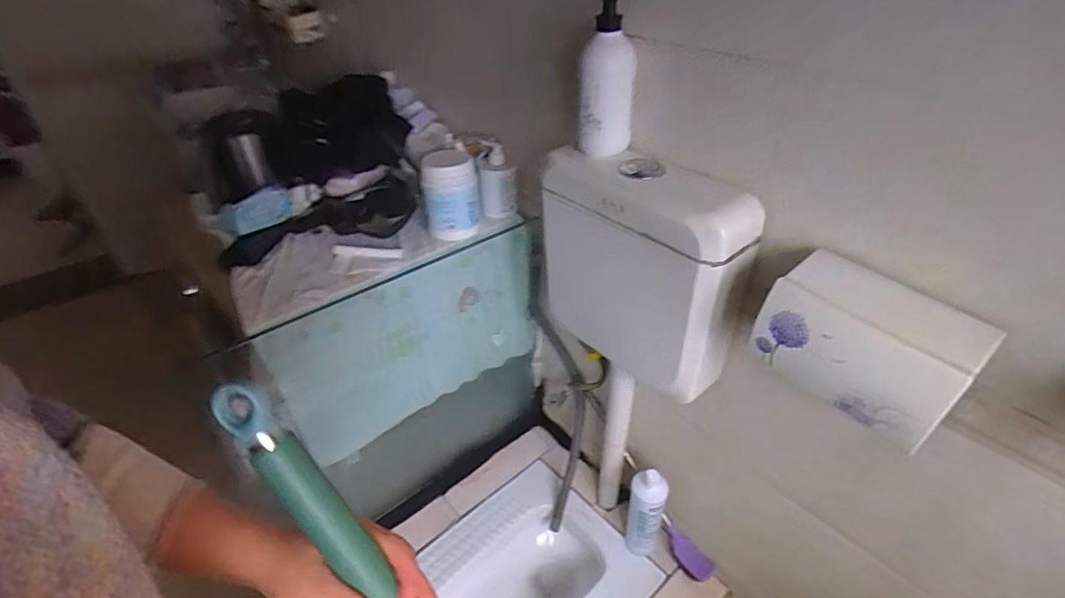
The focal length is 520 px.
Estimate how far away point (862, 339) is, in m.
0.55
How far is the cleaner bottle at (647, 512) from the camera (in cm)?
116.1
